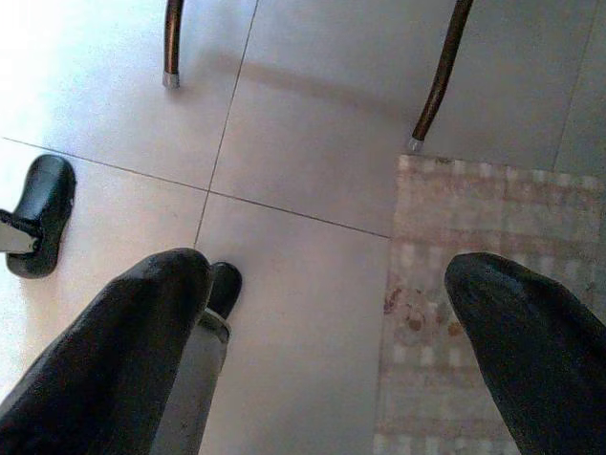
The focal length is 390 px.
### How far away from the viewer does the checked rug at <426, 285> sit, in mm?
Roughly 685 mm.

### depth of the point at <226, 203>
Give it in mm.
Roughly 642 mm.

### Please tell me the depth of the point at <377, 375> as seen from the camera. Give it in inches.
Roughly 26.8 in.

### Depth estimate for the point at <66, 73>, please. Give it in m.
Roughly 0.614 m.

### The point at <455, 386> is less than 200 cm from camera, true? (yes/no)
Yes.

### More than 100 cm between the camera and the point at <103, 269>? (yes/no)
No.

